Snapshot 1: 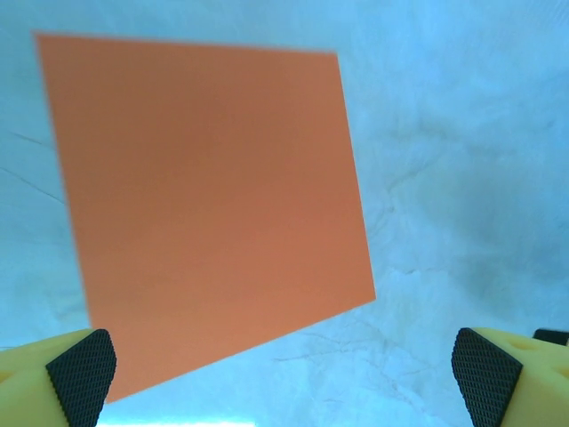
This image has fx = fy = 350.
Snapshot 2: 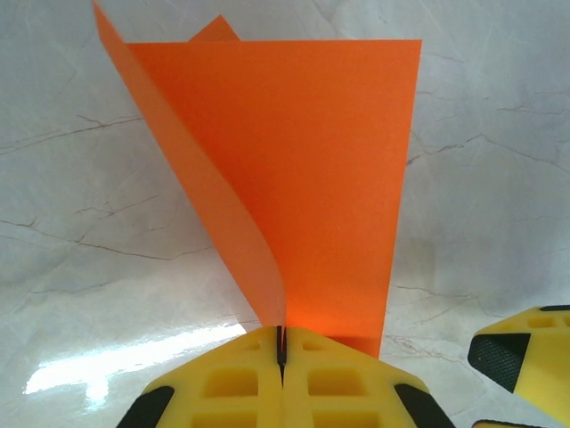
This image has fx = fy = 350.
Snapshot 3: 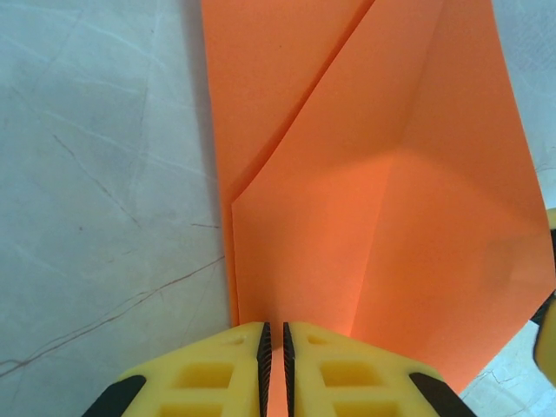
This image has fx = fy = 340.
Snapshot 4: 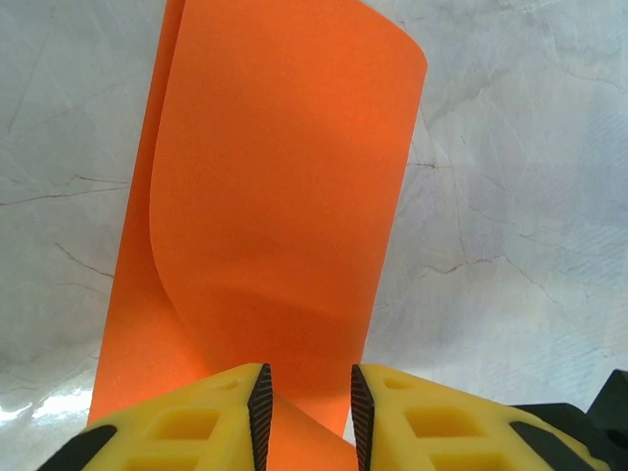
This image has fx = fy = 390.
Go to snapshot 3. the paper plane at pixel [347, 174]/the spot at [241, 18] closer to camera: The spot at [241, 18]
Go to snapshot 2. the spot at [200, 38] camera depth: 4.8 in
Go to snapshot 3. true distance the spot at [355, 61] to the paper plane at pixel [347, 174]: 1.2 in
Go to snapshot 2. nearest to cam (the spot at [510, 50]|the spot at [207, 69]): The spot at [207, 69]
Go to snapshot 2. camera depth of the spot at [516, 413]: 8.6 in
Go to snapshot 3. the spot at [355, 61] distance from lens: 3.6 in
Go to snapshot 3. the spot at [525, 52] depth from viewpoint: 5.1 in
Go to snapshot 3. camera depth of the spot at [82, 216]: 2.6 in
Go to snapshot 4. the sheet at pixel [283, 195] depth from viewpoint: 5.0 in
